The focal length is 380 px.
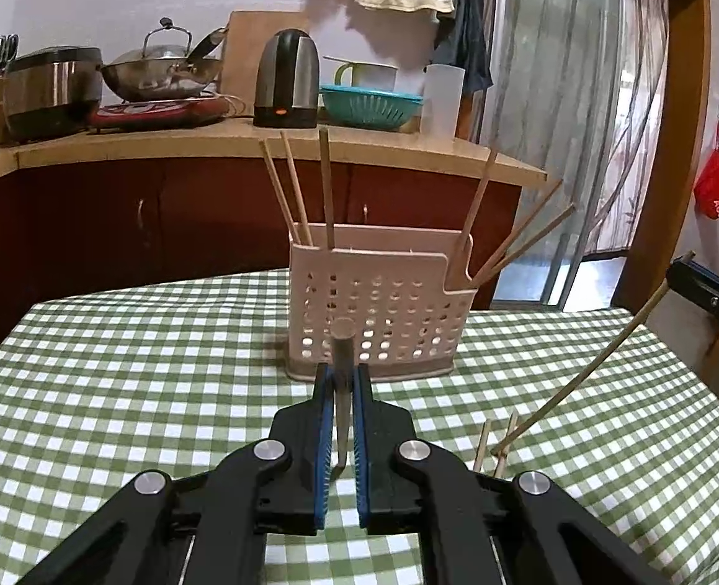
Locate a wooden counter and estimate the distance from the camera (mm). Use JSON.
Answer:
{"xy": [219, 142], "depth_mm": 597}

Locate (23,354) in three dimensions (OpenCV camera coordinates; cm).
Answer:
(-39.2, 7.7, 31.6)

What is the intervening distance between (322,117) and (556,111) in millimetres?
1142

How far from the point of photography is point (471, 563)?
50 millimetres

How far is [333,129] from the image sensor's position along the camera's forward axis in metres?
0.820

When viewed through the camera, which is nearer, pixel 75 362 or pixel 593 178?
pixel 75 362

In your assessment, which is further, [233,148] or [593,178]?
[593,178]

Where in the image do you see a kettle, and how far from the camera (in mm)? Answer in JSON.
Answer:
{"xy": [288, 77], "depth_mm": 697}

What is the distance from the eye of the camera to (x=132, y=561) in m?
0.044

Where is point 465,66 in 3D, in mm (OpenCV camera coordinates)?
(336, -695, 1003)

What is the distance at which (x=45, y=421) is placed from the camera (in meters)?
0.255

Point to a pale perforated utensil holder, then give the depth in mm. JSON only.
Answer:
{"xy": [374, 310], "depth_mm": 348}

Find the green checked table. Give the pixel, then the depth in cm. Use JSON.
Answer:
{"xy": [126, 378], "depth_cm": 33.3}

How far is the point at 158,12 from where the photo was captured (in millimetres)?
847

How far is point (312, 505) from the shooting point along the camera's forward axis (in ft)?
0.220

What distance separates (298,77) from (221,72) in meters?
0.439

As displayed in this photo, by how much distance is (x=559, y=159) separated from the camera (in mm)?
1563

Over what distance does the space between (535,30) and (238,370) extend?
176.3 centimetres

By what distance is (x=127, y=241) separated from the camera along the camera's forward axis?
0.664 meters

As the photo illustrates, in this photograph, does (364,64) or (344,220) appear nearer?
(344,220)

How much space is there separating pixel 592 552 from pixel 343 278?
288 mm
